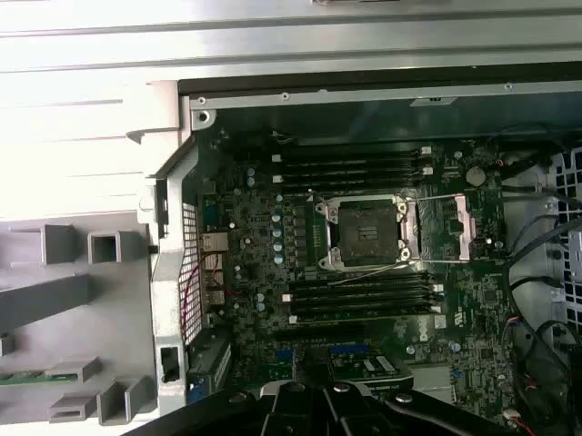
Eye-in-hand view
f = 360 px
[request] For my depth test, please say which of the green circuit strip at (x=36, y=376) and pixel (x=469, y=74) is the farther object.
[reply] green circuit strip at (x=36, y=376)
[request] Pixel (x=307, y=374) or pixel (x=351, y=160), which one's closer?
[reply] pixel (x=307, y=374)
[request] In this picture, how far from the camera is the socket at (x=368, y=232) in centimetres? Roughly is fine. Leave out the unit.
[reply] 36
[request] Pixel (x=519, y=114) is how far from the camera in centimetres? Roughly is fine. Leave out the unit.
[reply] 29
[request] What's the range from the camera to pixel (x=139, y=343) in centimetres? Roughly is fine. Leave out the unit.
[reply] 37
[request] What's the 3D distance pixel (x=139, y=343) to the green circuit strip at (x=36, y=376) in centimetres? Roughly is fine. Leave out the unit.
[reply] 10
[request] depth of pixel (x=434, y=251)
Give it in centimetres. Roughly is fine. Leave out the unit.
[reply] 37
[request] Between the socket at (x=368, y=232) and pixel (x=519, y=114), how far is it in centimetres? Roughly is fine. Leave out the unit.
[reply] 16
